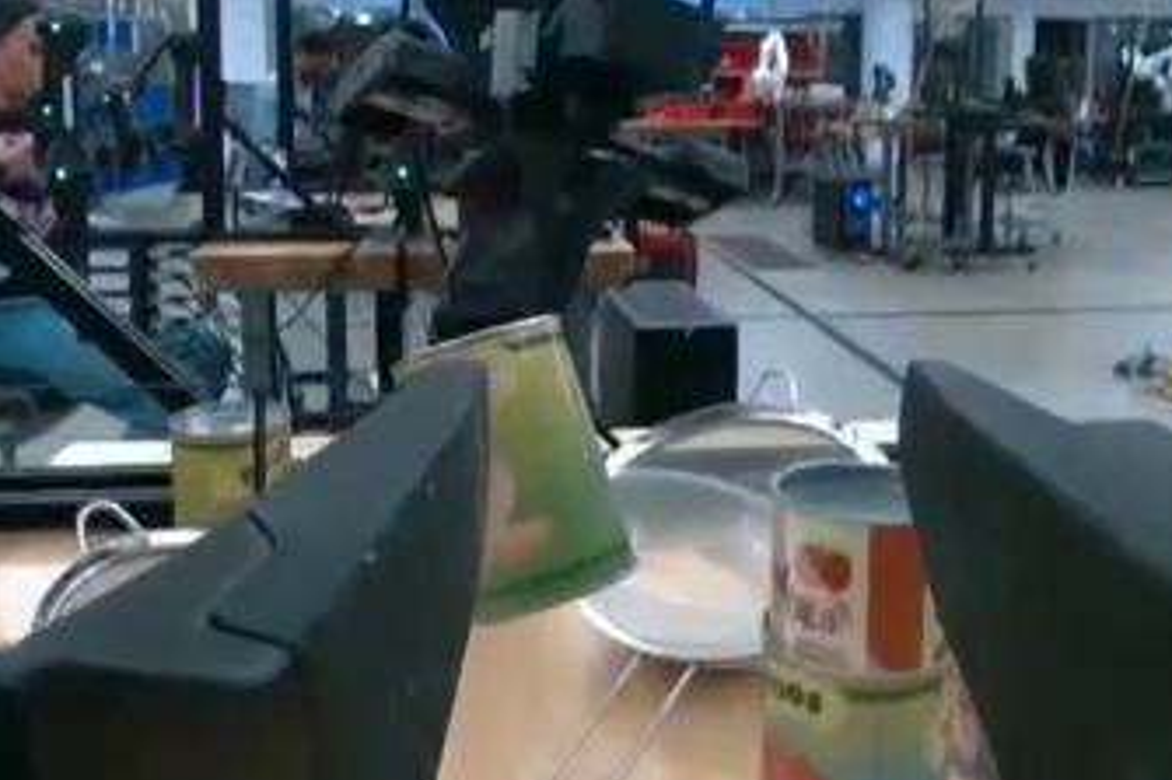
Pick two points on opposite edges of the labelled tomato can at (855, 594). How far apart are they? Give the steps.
Actual size ≈ 7.6 cm
Opposite edges: (855, 463), (855, 676)
Size in pixels = 676 - 463 = 213 px
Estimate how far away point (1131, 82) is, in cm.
575.3
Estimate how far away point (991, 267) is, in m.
5.520
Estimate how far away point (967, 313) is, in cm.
500.8
